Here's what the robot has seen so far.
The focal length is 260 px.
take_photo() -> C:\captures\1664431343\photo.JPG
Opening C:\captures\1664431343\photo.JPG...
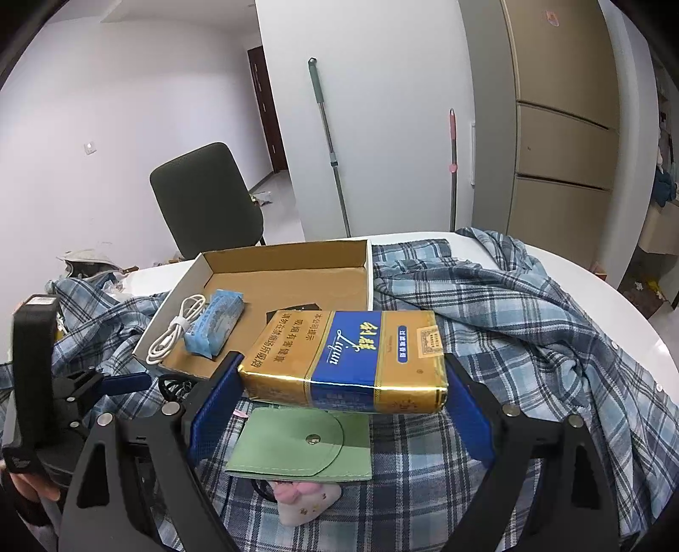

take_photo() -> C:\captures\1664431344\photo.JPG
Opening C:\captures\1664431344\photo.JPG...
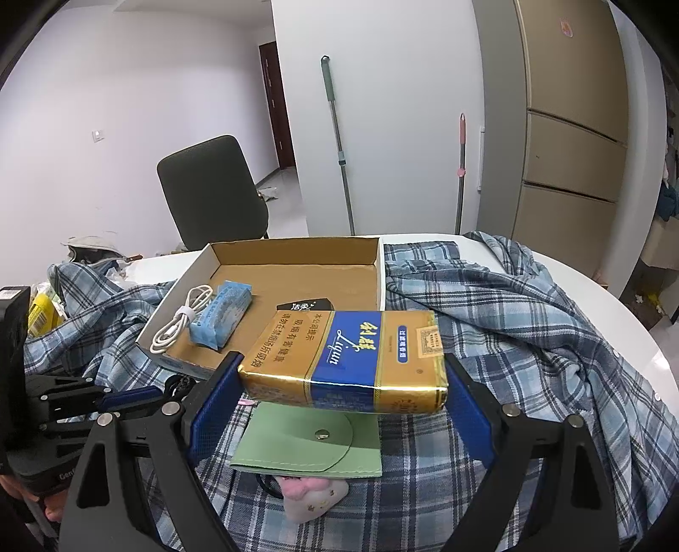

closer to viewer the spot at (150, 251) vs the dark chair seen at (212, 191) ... The dark chair seen at (212, 191)
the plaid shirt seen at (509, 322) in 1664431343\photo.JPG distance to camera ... 0.19 metres
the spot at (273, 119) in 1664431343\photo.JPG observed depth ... 3.27 metres
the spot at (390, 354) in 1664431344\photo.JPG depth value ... 0.10 metres
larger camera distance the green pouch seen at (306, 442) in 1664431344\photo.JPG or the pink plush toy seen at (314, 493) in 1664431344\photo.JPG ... The green pouch
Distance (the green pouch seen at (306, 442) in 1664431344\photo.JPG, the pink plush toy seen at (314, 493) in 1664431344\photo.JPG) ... 0.04 metres
